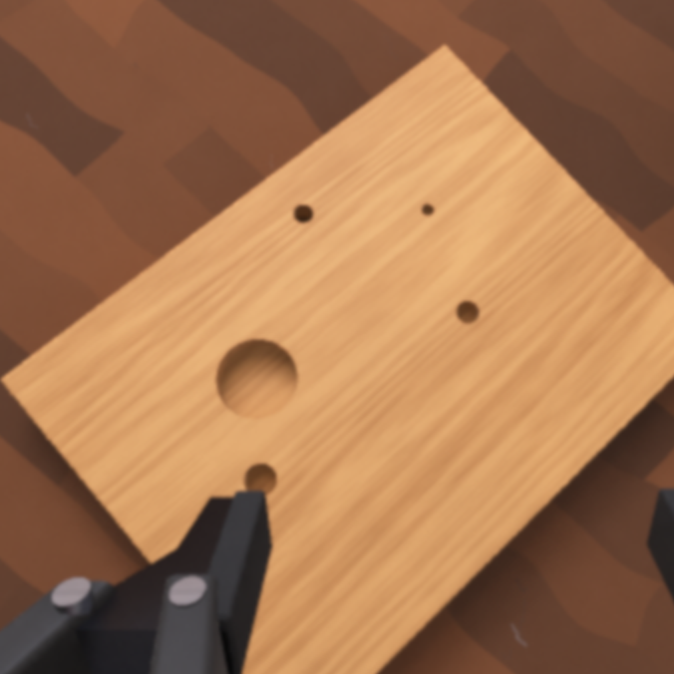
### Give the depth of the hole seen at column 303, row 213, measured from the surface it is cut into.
about 1 cm

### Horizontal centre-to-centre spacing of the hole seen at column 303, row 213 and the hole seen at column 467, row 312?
about 6 cm

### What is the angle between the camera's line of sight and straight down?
about 11 deg

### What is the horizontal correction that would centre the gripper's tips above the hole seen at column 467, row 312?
about 6 cm

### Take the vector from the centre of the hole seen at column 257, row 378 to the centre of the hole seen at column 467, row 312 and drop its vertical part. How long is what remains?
about 7 cm

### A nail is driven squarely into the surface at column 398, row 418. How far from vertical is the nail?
about 0 deg

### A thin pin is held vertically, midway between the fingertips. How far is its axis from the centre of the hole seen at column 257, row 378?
about 6 cm

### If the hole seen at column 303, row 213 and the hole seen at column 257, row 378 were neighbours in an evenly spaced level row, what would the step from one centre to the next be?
about 5 cm

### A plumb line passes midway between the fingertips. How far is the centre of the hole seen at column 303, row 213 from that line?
about 9 cm

